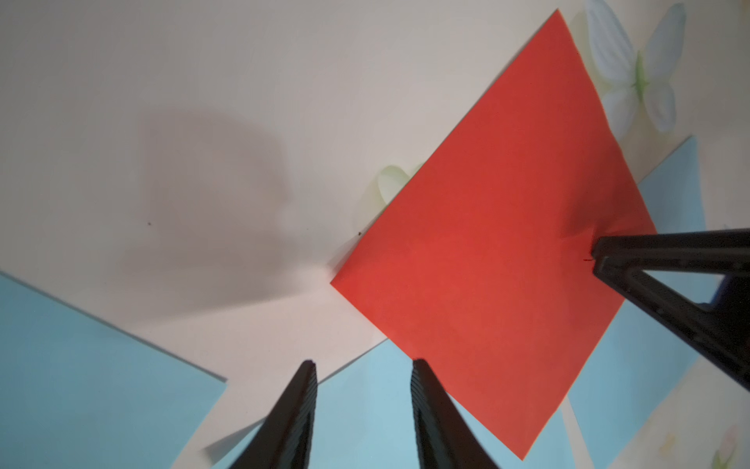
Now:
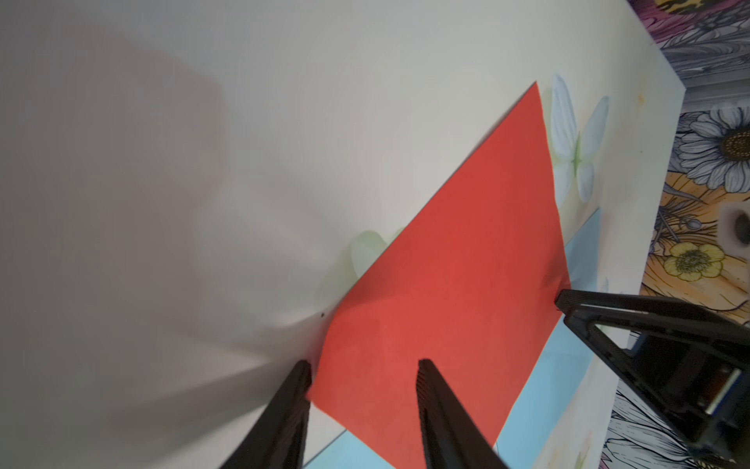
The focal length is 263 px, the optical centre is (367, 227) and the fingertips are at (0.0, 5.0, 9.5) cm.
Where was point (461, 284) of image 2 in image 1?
[493, 216]
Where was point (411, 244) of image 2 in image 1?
[432, 178]
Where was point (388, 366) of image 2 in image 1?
[423, 290]
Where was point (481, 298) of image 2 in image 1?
[521, 232]
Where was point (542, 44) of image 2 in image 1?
out of view
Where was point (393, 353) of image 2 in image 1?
[426, 279]
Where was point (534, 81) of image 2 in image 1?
[556, 9]
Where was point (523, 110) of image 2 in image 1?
[545, 40]
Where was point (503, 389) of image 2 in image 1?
[565, 341]
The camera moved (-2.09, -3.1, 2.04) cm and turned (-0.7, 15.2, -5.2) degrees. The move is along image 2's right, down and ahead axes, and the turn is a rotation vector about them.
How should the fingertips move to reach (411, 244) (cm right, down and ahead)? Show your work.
Same point in image 1: (432, 178)
Lens distortion: small
Corrected for the turn = (432, 178) rotated by (0.7, -15.2, 5.2) degrees = (365, 179)
Shift in y = 179 - 244 = -65 px
Pixels from centre = 179 - 227 = -48 px
Depth = (focal length · move down - pixels from centre · move ahead) / shift = (263 · (-3.1) - (-48) · 2.04) / (-65) = (-815.3 - (-97.92)) / (-65) = -717.38 / (-65) = 11.0 cm
Right of the camera = (x - centre x) · depth / focal length = (411 - 367) · 11.0 / 263 = 1.8 cm
Down from the camera = (y - centre y) · depth / focal length = (244 - 227) · 11.0 / 263 = 0.7 cm
Offset = (right, down, depth) - fingertips = (1.8, 0.7, 11.0) - (0.0, 5.0, 9.5) = (1.8, -4.3, 1.5) cm
Between the fingers? no
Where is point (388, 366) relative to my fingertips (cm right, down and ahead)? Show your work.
Same point in image 1: (423, 290)
Lens distortion: small
Corrected for the turn = (423, 290) rotated by (0.7, -15.2, 5.2) degrees = (347, 287)
Shift in y = 287 - 366 = -79 px
Pixels from centre = 287 - 227 = 60 px
Depth = (focal length · move down - pixels from centre · move ahead) / shift = (263 · (-3.1) - 60 · 2.04) / (-79) = (-815.3 - 122.4) / (-79) = -937.7 / (-79) = 11.9 cm
Right of the camera ≈ 1.0 cm
Down from the camera ≈ 5.9 cm
Offset = (right, down, depth) - fingertips = (1.0, 5.9, 11.9) - (0.0, 5.0, 9.5) = (1.0, 0.9, 2.4) cm
Between the fingers? no
